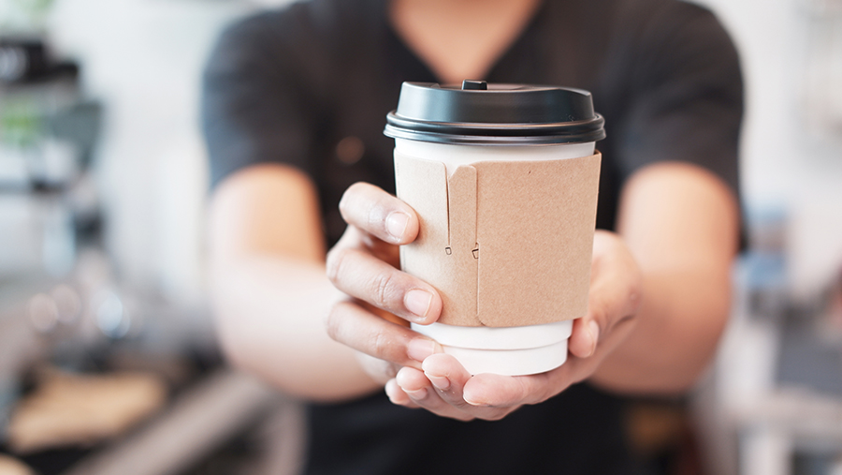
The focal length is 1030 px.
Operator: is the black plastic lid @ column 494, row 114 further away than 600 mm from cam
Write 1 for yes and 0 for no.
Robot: 0
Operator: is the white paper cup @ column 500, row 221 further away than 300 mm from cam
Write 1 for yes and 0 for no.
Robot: 1
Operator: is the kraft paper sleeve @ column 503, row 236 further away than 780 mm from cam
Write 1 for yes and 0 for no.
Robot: 0
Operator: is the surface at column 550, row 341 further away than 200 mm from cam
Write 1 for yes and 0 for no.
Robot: 1
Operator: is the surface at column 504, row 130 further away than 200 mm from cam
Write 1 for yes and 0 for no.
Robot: 1
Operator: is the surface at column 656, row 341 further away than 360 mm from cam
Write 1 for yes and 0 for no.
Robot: 1
